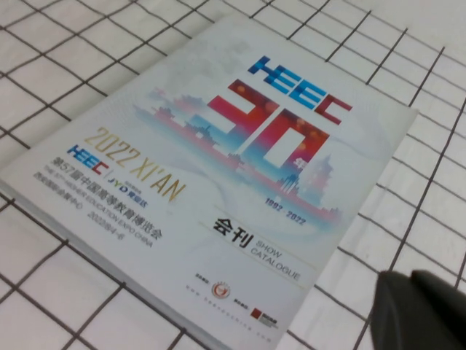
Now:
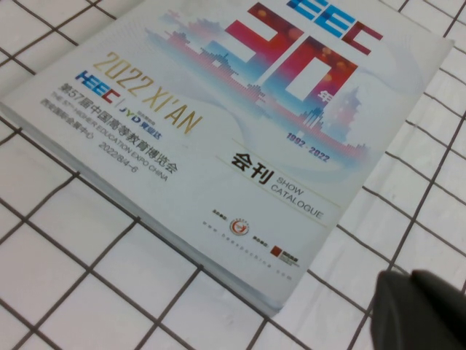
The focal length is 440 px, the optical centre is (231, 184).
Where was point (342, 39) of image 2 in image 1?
[315, 110]
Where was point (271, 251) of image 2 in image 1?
[252, 314]
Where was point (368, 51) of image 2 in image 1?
[339, 121]
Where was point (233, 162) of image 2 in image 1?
[215, 227]
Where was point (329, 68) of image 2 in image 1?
[303, 137]
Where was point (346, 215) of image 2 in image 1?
[322, 275]
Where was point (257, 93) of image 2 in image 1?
[237, 162]
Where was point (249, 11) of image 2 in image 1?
[229, 87]
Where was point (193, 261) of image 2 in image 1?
[176, 324]
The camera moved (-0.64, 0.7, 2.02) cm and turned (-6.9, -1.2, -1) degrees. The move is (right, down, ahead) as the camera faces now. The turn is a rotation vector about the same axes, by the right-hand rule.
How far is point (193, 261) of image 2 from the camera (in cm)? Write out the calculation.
In image 1: (176, 324)
Lens distortion: small
Corrected for the turn = (176, 324) rotated by (6.9, 1.2, 1) degrees = (185, 266)
Shift in x = 185 - 193 = -8 px, too small to triangulate
Depth ≈ 26.5 cm
